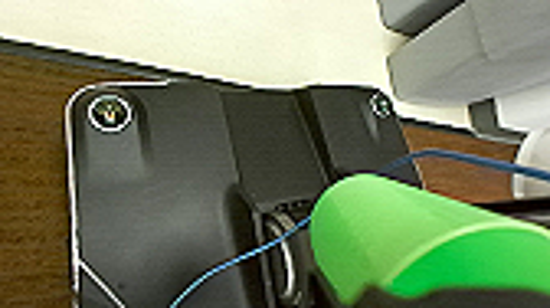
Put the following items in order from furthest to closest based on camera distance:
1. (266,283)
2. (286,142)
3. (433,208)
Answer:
(286,142) → (266,283) → (433,208)

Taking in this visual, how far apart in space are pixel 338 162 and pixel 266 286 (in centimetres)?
27.7

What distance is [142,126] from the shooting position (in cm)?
43.5

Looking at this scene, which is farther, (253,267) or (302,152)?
(302,152)

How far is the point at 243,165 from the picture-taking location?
1.678 ft

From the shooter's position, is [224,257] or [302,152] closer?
[224,257]

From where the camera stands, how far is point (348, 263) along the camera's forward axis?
0.472 ft

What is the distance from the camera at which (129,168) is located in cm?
41.2

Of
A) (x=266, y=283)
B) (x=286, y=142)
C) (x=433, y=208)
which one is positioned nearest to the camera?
(x=433, y=208)

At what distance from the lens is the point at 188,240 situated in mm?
408

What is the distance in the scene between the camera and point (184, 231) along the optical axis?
1.348ft

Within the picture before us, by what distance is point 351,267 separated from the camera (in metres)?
0.14

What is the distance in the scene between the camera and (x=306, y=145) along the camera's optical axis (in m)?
0.59

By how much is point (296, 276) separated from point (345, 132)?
331 mm

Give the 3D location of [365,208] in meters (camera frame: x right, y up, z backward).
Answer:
(0.048, -0.029, -0.158)

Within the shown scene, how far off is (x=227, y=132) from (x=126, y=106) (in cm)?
15.1

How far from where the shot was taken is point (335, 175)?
564mm

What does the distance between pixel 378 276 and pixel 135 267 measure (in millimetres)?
348

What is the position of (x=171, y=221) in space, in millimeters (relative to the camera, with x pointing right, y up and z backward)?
(-142, -92, -410)

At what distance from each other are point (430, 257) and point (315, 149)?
0.41 metres

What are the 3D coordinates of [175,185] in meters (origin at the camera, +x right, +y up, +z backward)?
(-0.143, -0.045, -0.427)

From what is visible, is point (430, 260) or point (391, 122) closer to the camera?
point (430, 260)

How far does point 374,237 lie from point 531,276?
0.07 metres
